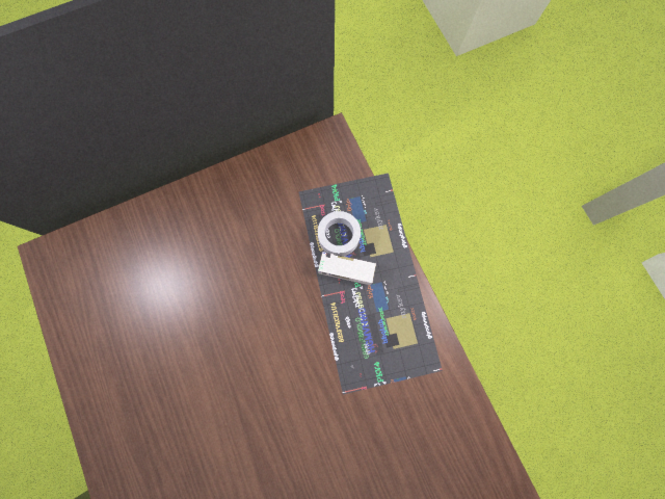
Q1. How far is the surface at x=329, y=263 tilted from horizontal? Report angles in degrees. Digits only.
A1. 0

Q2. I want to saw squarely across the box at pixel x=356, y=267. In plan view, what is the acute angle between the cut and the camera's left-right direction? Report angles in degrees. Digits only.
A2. 78

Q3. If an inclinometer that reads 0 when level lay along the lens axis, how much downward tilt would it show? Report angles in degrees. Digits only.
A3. 77

